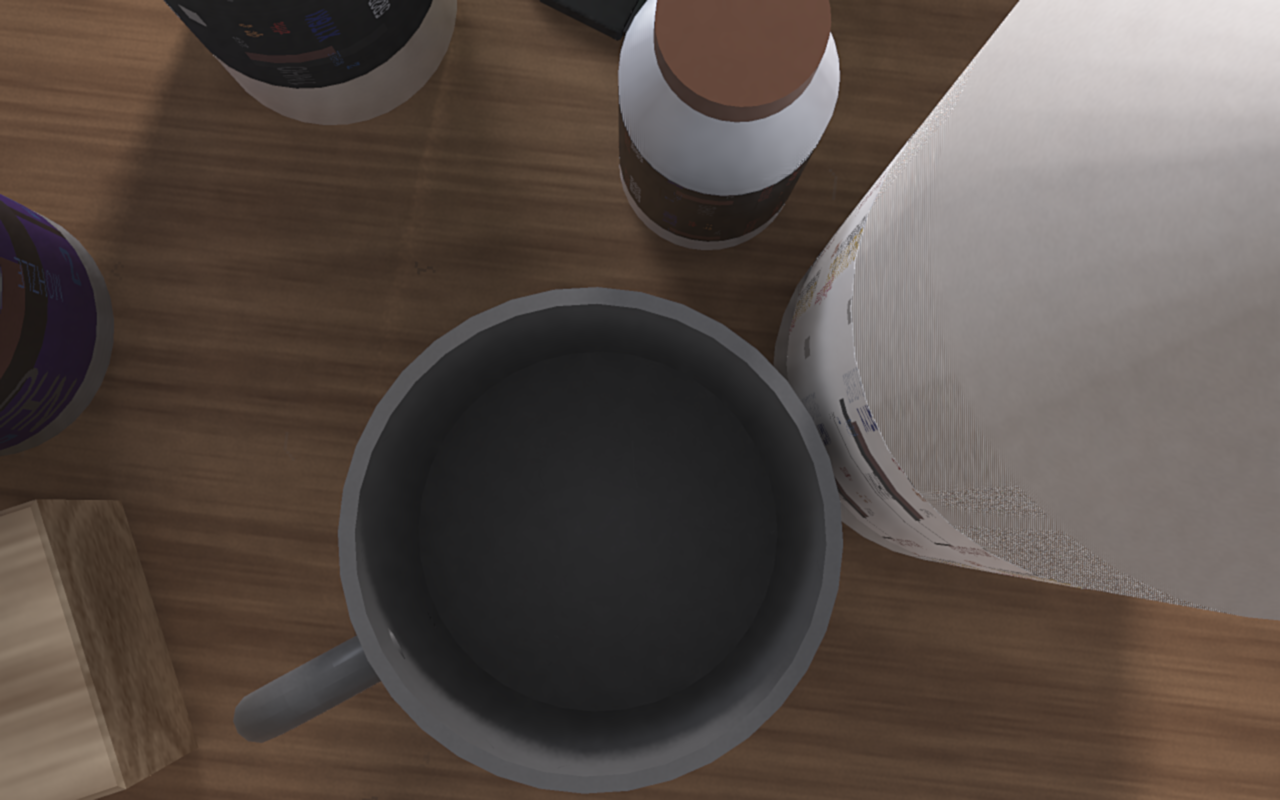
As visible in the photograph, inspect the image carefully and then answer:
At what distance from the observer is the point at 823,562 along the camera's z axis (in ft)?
1.12

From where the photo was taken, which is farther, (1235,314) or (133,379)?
(133,379)

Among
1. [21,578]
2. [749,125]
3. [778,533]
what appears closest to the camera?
[749,125]

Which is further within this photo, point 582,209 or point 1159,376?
point 582,209

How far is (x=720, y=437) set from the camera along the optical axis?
0.45 metres

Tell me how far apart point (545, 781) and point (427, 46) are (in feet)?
0.59

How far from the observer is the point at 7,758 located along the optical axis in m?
0.38

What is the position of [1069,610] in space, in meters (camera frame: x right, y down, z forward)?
(0.102, 0.050, 0.449)

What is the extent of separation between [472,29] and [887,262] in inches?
8.77

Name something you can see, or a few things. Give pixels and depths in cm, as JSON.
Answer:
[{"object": "bottle", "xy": [722, 112], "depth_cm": 32.5}]

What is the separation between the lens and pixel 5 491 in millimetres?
448

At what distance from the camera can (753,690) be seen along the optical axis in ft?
1.17

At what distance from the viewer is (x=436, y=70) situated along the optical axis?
0.46 meters

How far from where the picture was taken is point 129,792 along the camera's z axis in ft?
1.46

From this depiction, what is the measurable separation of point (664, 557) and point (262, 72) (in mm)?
144

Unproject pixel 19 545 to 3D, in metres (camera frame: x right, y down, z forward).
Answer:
(-0.125, 0.029, 0.380)

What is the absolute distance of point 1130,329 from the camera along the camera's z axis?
7.61 inches

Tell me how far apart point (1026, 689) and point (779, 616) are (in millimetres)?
86
